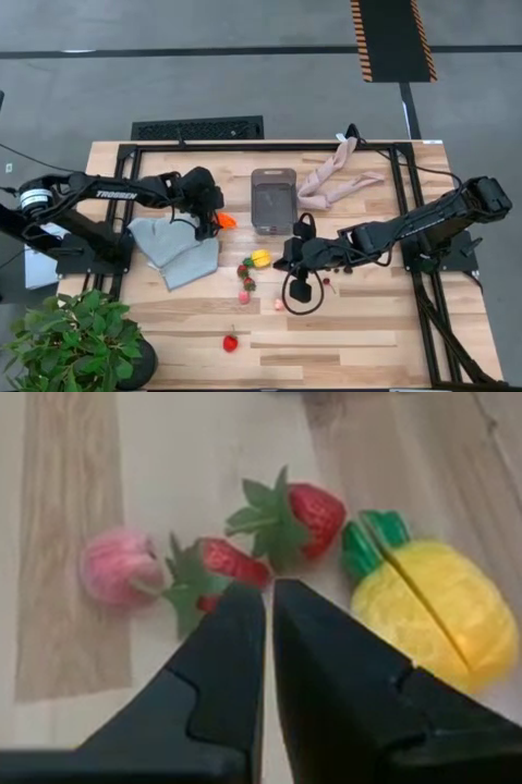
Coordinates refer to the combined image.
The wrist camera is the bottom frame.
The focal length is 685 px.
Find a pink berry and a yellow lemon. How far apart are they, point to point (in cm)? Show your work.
Pink berry: pixel (122, 563), depth ≈ 25.9 cm
Yellow lemon: pixel (430, 610), depth ≈ 21.5 cm
Offset in the image plane ≈ 10.3 cm
Depth offset = 25.9 − 21.5 = 4.4 cm
Distance = √(offset in the image plane² + depth offset²) = √(10.3² + 4.4²) = 11.2 cm
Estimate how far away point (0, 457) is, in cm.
32.3
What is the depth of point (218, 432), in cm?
31.4
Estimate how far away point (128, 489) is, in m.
0.305
